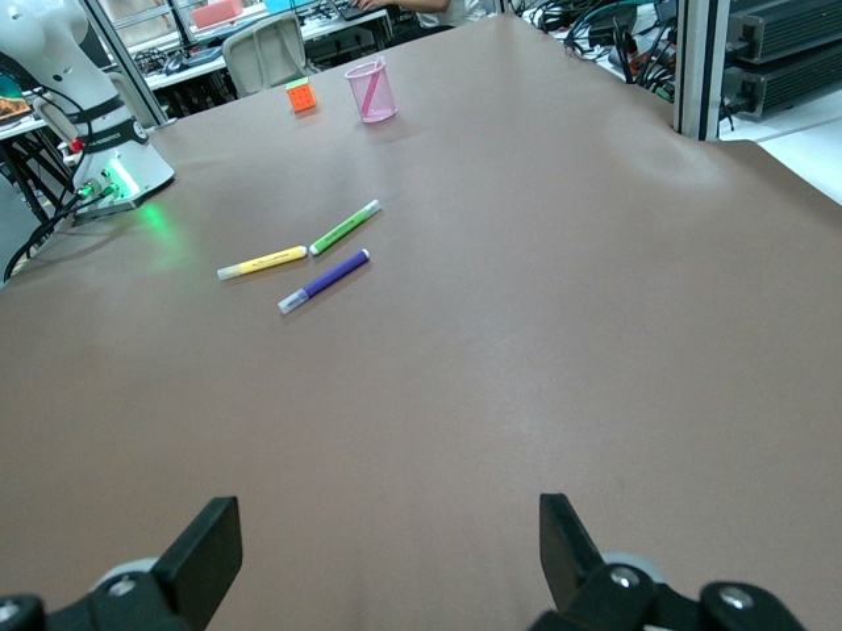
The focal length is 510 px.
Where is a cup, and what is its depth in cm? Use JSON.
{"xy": [370, 79], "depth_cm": 104.3}
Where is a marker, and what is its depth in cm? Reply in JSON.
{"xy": [317, 285], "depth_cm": 62.4}
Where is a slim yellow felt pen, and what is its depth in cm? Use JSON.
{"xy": [296, 253], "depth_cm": 70.1}
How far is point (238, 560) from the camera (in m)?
0.148
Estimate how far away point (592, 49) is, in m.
1.098
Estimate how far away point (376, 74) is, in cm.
104.1
